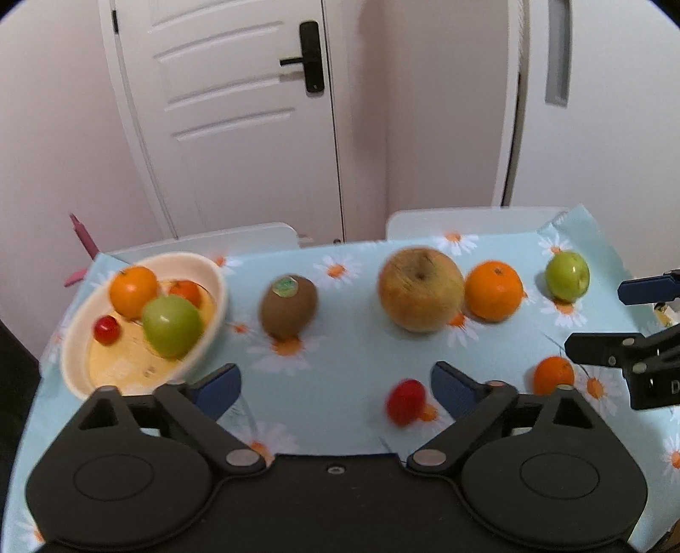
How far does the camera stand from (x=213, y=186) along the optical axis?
1169 mm

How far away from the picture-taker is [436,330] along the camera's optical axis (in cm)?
27.2

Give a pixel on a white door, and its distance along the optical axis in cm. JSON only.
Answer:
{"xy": [238, 106], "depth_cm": 96.3}

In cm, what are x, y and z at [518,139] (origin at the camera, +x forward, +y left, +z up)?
(35.6, -25.6, 21.8)

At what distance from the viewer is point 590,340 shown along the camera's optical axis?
0.130m

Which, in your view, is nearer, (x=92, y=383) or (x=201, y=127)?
(x=92, y=383)

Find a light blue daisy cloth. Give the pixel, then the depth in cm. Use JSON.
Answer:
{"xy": [353, 340], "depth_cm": 27.2}

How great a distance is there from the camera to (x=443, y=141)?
563mm

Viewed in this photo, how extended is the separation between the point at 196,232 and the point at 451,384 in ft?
4.594

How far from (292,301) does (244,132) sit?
3.359 feet

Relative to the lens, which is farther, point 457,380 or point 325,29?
point 325,29

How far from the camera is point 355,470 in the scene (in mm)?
58

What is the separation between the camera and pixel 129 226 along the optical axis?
102.4 cm

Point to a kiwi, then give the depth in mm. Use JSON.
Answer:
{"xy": [289, 313], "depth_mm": 263}

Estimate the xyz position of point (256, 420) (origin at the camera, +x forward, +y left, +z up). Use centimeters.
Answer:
(22.1, 6.1, -9.6)

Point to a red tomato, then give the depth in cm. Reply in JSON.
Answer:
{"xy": [406, 402], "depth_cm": 19.6}

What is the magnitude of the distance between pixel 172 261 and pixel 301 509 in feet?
1.142

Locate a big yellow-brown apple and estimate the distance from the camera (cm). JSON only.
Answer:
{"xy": [421, 289], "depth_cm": 23.5}

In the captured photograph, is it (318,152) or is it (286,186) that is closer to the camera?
(318,152)

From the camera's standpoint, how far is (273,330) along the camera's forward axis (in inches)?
10.38

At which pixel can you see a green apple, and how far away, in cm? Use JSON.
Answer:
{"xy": [568, 277], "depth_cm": 25.6}

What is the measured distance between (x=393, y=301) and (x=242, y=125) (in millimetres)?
1067

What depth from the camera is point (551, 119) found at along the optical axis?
326mm
